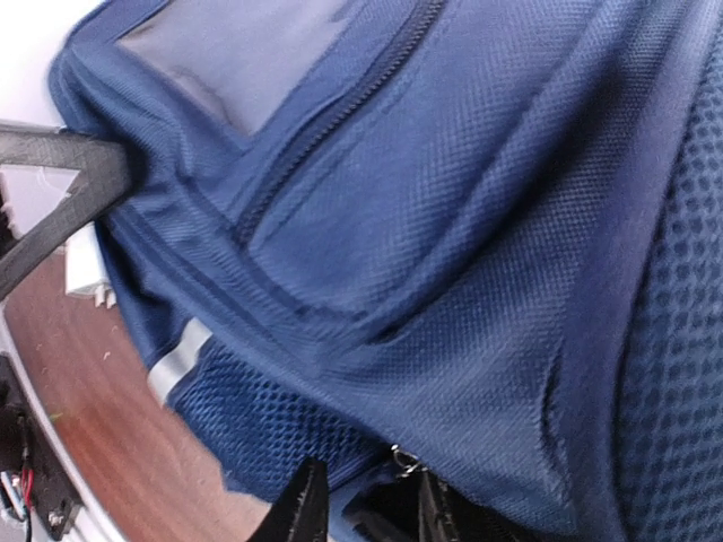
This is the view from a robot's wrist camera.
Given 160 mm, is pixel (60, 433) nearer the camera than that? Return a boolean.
false
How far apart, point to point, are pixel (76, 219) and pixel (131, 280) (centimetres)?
Around 3.2 cm.
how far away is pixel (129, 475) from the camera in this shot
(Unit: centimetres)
It's roughly 20.7 cm from the lens.
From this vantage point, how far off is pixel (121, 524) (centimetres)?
It's about 19.6 cm away.
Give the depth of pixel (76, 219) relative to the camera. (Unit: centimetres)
Maybe 9.3 cm.
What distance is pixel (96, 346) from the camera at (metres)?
It's 0.247 m away.
